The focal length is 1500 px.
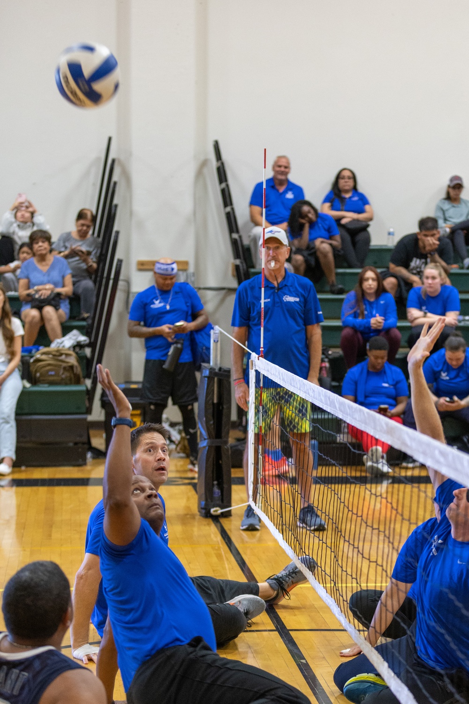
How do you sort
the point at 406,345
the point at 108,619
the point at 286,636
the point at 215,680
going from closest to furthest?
the point at 215,680
the point at 108,619
the point at 286,636
the point at 406,345

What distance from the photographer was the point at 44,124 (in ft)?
71.3

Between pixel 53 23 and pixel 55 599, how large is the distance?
59.4 ft

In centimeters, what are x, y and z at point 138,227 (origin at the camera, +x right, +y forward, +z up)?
(-132, 2058, 171)

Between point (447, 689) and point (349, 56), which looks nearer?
point (447, 689)

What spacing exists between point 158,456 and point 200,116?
15356mm

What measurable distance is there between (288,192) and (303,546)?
1169 centimetres

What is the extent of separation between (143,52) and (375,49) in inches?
163

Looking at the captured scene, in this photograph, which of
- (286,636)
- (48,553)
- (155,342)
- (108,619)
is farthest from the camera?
(155,342)

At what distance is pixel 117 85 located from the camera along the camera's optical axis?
36.3 feet

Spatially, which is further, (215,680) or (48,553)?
(48,553)

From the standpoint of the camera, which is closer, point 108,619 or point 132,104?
point 108,619

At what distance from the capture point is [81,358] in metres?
18.7

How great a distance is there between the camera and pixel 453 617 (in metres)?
5.49

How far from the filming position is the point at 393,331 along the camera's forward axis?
1739 cm

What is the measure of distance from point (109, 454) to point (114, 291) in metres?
13.5

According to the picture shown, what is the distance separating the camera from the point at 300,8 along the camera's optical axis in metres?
22.2

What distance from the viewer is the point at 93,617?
23.5ft

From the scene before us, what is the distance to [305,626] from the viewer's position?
845cm

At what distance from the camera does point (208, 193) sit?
21.9 m

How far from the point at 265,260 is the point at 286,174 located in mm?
9447

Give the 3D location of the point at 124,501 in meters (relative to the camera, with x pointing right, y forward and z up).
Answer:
(-0.35, 4.82, -0.48)

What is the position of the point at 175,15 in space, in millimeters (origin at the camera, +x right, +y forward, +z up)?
(-797, 20297, 4549)
